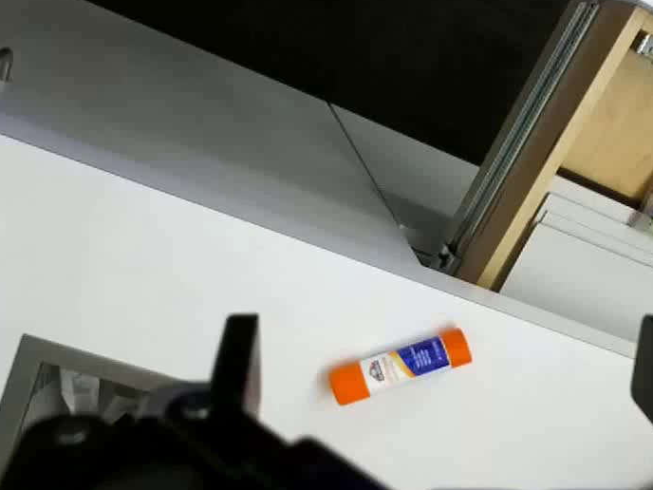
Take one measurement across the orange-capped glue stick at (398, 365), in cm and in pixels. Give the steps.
Actual size ≈ 10.2 cm
Endpoints: (332, 388), (466, 343)
Apparent size = √((466 − 332)² + (388 − 343)²) = 141 px
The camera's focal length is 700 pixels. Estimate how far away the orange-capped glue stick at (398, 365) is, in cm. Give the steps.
Distance from the camera = focal length × actual size / apparent size = 700 × 10.2 / 141 = 50.6 cm
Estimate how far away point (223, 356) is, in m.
0.14
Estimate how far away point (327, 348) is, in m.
0.52
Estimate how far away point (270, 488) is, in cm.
8.9
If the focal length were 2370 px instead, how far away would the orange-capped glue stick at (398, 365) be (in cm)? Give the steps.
Distance from the camera = focal length × actual size / apparent size = 2370 × 10.2 / 141 = 171.4 cm
